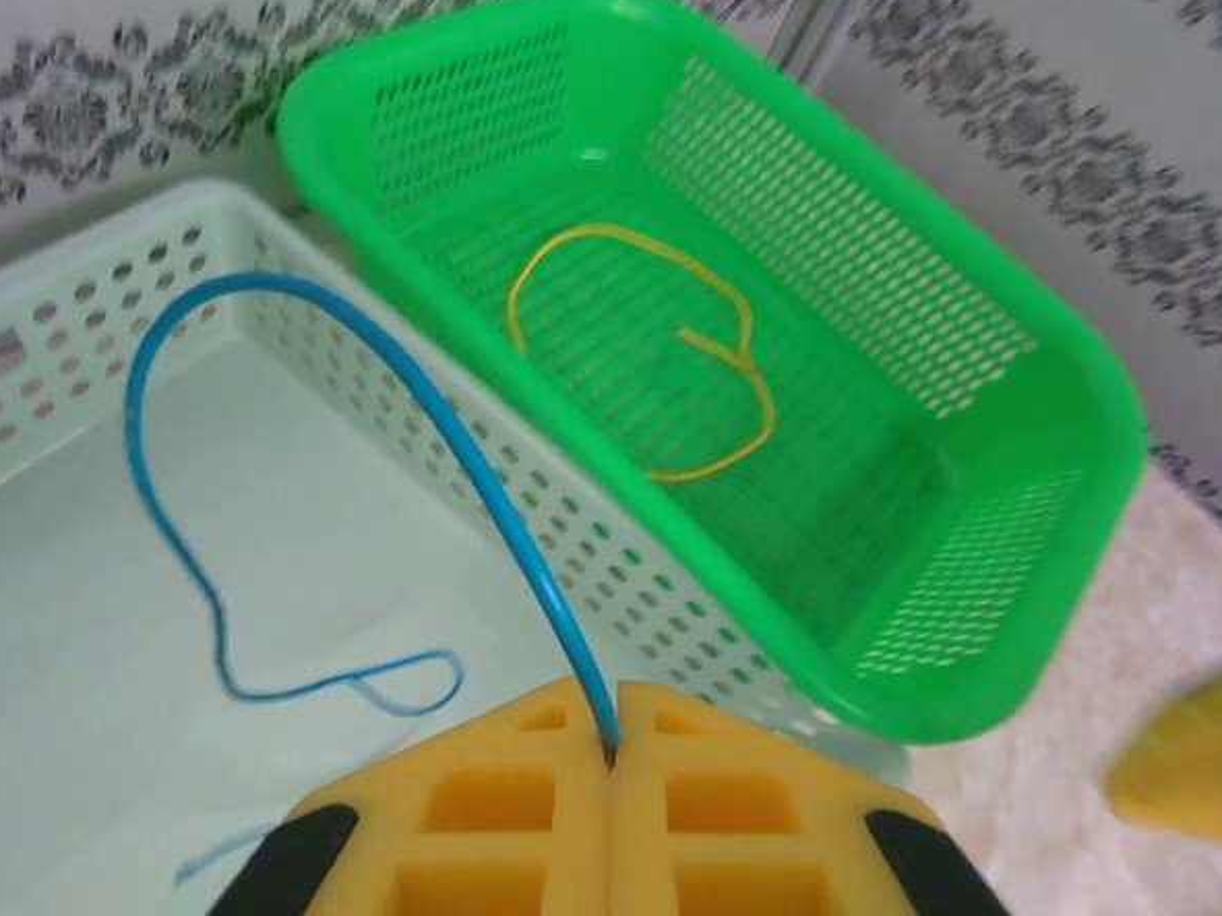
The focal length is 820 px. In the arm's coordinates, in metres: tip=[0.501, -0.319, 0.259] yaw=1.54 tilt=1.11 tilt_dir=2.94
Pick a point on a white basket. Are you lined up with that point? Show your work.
White basket: pixel (110, 761)
Where the gripper would land if lowered vertically: (397, 909)
Gap right in the image ≈ -0.102 m
Gap up in the image ≈ 0.040 m
Image right, in the arm's axes = (cos(yaw), sin(yaw)) = (cos(1.54), sin(1.54)) = (0.031, 1.000)
Image up, in the arm's axes = (-sin(yaw), cos(yaw)) = (-1.000, 0.031)
Move = gap right × image right + gap up × image up = -0.102 × (0.031, 1.000) + 0.040 × (-1.000, 0.031) = (-0.043, -0.101) m
New position = tip + move = (0.501, -0.319) + (-0.043, -0.101) = (0.458, -0.420) m
Length of the move = √((-0.043)² + (-0.101)²) = 0.110 m
Lined up (within 0.02 m)? 0.110 ≥ 0.02, so no
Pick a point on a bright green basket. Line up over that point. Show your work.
Bright green basket: pixel (904, 544)
Where the gripper would land if lowered vertically: (397, 909)
Gap right in the image ≈ 0.229 m
Gap up in the image ≈ 0.168 m
Image right, in the arm's axes = (cos(yaw), sin(yaw)) = (cos(1.54), sin(1.54)) = (0.031, 1.000)
Image up, in the arm's axes = (-sin(yaw), cos(yaw)) = (-1.000, 0.031)
Move = gap right × image right + gap up × image up = 0.229 × (0.031, 1.000) + 0.168 × (-1.000, 0.031) = (-0.161, 0.234) m
New position = tip + move = (0.501, -0.319) + (-0.161, 0.234) = (0.340, -0.085) m
Length of the move = √((-0.161)² + 0.234²) = 0.284 m
Lined up before the move (within 0.02 m)? 0.284 ≥ 0.02, so no
